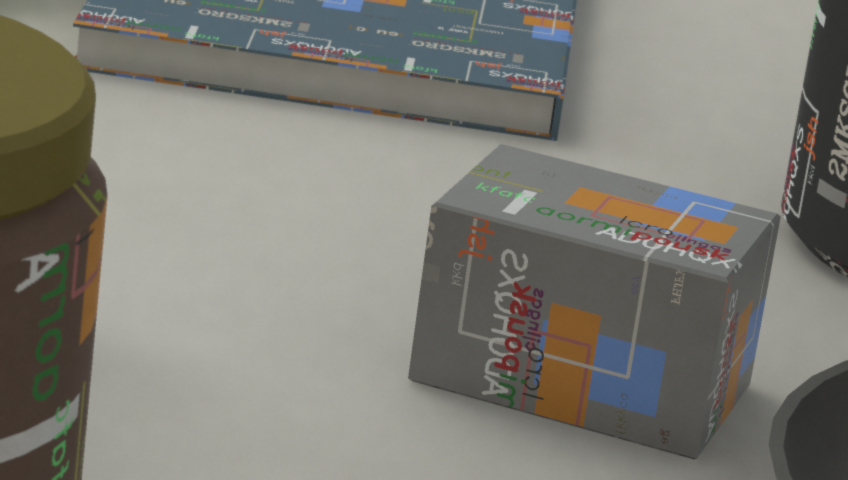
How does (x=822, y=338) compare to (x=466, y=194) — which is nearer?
(x=466, y=194)

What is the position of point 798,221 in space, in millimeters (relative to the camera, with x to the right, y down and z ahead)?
(97, -5, 800)

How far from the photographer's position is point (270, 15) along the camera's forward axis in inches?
34.82

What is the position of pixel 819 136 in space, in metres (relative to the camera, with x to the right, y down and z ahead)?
(0.100, -0.026, 0.789)

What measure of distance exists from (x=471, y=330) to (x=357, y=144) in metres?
0.153

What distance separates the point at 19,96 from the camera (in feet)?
1.710

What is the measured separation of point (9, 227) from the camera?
51.0cm

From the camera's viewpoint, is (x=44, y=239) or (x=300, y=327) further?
(x=300, y=327)

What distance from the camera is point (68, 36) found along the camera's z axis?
0.888 meters

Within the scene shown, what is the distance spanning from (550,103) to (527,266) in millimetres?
178

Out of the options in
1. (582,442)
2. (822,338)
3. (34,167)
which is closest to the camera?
(34,167)

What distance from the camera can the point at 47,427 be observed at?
530 mm

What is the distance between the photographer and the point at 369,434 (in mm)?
678

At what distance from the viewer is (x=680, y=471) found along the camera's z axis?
68.1 centimetres

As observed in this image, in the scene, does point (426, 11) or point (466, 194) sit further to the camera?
point (426, 11)

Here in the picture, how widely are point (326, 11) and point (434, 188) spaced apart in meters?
0.099

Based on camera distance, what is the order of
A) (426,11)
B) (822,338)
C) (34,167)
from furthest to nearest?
(426,11)
(822,338)
(34,167)

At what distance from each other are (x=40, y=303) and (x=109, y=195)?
0.881 feet

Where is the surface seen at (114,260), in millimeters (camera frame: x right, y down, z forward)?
(-74, 5, 747)

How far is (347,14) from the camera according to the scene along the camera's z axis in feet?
2.932

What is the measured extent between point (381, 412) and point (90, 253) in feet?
0.560

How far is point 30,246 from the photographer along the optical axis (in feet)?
1.678

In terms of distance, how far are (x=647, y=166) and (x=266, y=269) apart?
0.141 meters
